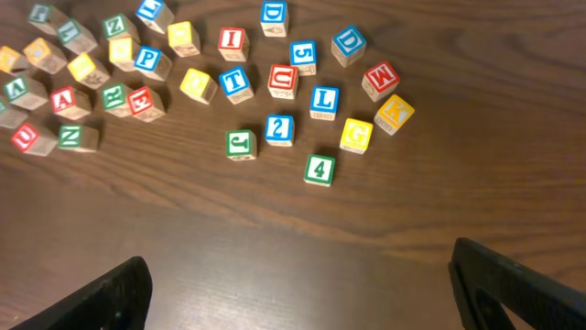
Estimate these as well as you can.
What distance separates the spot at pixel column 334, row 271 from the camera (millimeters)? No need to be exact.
341 millimeters.
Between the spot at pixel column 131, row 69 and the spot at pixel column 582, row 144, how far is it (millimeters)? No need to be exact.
564 millimeters.
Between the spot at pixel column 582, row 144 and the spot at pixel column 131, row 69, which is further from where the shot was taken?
The spot at pixel column 131, row 69.
